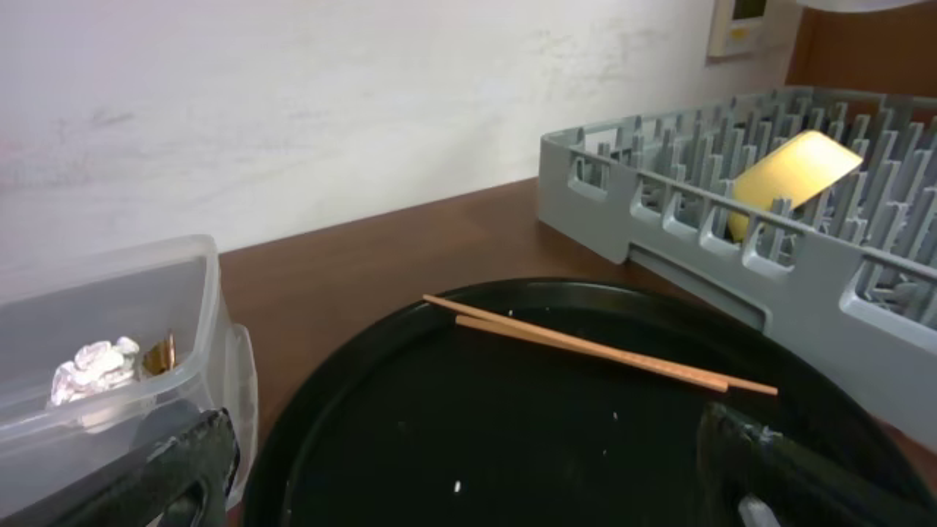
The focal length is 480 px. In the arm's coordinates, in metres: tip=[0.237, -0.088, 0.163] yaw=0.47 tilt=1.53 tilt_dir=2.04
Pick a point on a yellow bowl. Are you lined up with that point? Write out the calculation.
Yellow bowl: at (792, 173)
Spot straight below the gripper: below the image
Error right in the image ≈ 0.271 m
Error up in the image ≈ 0.322 m
Image right, in the arm's axes = (cos(yaw), sin(yaw)) = (cos(0.47), sin(0.47)) = (0.892, 0.453)
Image up, in the arm's axes = (-sin(yaw), cos(yaw)) = (-0.453, 0.892)
Move = error right × image right + error up × image up = 0.271 × (0.892, 0.453) + 0.322 × (-0.453, 0.892) = (0.096, 0.410) m
Target = tip + move = (0.237, -0.088) + (0.096, 0.410) = (0.333, 0.322) m
Length of the move = √(0.096² + 0.410²) = 0.421 m
Lined up (within 0.02 m)? 0.421 ≥ 0.02, so no
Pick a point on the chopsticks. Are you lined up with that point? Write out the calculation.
Chopsticks: at (602, 344)
Spot straight below the gripper: below the image
Error right in the image ≈ 0.096 m
Error up in the image ≈ 0.235 m
Image right, in the arm's axes = (cos(yaw), sin(yaw)) = (cos(0.47), sin(0.47)) = (0.892, 0.453)
Image up, in the arm's axes = (-sin(yaw), cos(yaw)) = (-0.453, 0.892)
Move = error right × image right + error up × image up = 0.096 × (0.892, 0.453) + 0.235 × (-0.453, 0.892) = (-0.021, 0.253) m
Target = tip + move = (0.237, -0.088) + (-0.021, 0.253) = (0.216, 0.165) m
Length of the move = √((-0.021)² + 0.253²) = 0.254 m
Lined up (within 0.02 m)? 0.254 ≥ 0.02, so no
